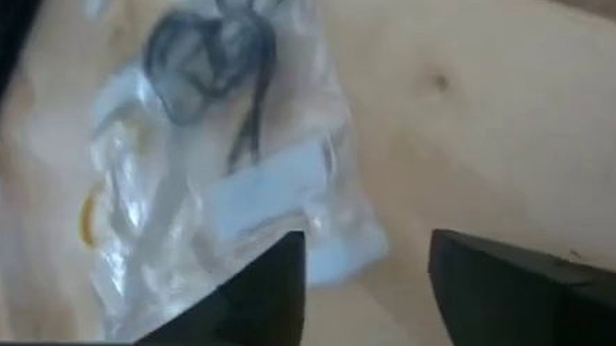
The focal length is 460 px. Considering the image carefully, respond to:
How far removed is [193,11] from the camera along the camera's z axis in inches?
8.37

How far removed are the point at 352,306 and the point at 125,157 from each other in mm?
156

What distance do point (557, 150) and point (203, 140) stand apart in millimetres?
134

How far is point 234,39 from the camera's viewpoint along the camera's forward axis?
187mm

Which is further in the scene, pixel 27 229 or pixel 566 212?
pixel 27 229

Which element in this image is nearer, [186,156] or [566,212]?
[566,212]

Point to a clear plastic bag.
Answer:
[227, 181]

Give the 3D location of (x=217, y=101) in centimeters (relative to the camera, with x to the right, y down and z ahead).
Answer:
(-3.7, -2.9, 18.7)

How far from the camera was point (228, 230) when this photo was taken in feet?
0.550

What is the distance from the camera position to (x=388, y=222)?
0.123 m

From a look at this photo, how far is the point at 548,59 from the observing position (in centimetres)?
10.2

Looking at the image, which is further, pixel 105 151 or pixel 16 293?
pixel 16 293

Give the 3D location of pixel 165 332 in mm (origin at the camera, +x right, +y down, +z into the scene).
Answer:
(-20, 22, 63)

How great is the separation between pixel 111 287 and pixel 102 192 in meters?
0.052

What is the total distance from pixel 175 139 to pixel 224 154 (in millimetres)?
38

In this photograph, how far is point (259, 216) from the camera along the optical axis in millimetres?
158

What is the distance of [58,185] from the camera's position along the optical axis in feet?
0.939

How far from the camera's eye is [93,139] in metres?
0.263
